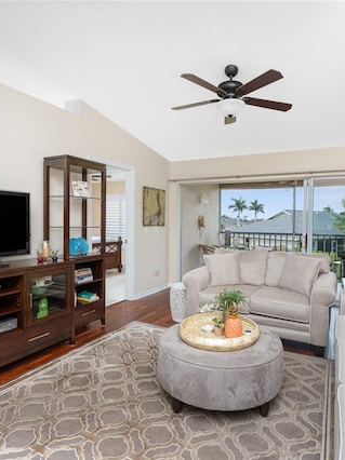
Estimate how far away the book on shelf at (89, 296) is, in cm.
343.6
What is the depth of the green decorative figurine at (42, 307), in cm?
288.1
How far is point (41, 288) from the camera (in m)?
2.87
